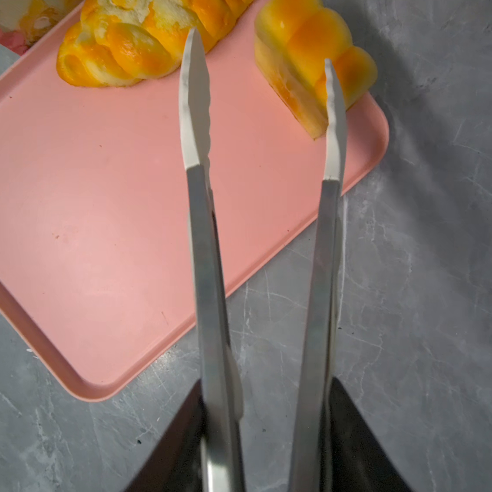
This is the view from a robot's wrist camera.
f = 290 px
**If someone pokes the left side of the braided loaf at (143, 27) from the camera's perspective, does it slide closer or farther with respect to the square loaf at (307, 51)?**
closer

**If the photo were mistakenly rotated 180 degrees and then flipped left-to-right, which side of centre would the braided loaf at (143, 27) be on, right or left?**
left

